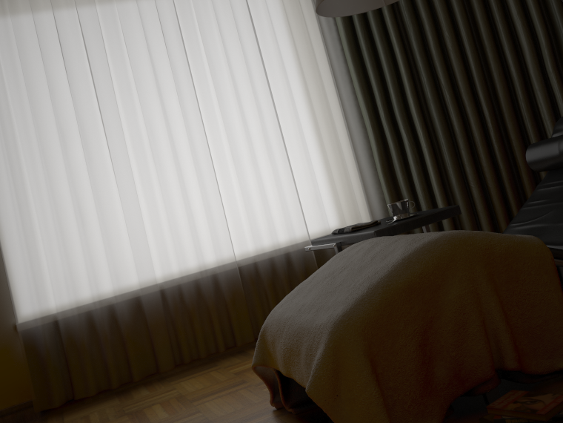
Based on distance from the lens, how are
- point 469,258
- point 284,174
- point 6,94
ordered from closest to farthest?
point 469,258
point 6,94
point 284,174

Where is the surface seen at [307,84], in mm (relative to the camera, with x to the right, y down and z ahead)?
(154, -764, 3892)

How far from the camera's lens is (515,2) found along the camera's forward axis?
353 cm

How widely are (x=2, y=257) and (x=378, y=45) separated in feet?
7.78

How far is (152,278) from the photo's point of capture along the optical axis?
349 cm

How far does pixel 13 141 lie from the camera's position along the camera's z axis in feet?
10.9

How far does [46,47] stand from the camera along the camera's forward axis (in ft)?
11.2

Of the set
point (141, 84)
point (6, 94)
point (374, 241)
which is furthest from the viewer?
point (141, 84)

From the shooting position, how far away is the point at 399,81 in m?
3.85

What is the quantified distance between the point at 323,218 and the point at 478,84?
3.82 ft

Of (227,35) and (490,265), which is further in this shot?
(227,35)

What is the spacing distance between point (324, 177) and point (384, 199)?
0.41m

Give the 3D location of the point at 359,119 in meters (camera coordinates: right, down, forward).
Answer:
(0.48, -0.57, 4.02)

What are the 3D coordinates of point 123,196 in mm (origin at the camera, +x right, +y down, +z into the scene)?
(-838, -81, 3467)

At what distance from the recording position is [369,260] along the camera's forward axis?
2151 millimetres

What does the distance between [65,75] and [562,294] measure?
2.63m

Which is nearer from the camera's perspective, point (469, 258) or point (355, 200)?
point (469, 258)

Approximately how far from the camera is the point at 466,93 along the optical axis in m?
3.67

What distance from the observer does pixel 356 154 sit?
3.96 meters

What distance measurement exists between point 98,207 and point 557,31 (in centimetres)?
262

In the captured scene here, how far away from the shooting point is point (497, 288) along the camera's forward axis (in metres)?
2.03

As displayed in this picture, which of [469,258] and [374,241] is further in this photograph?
[374,241]

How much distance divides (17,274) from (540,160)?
252cm
